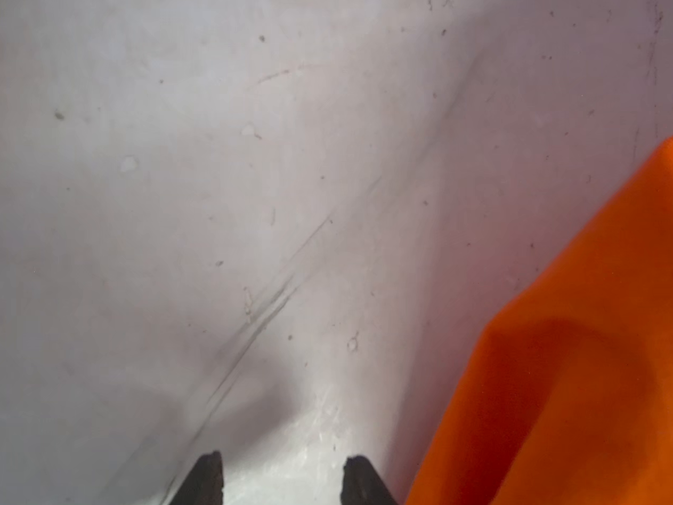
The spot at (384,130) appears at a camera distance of 11.9 centimeters.
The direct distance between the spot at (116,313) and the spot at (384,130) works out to 9.5 centimeters.
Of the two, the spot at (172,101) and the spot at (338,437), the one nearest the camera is the spot at (172,101).
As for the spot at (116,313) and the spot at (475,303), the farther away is the spot at (475,303).
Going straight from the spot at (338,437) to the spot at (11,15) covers 14.1 centimeters.
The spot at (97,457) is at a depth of 8.8 centimeters.
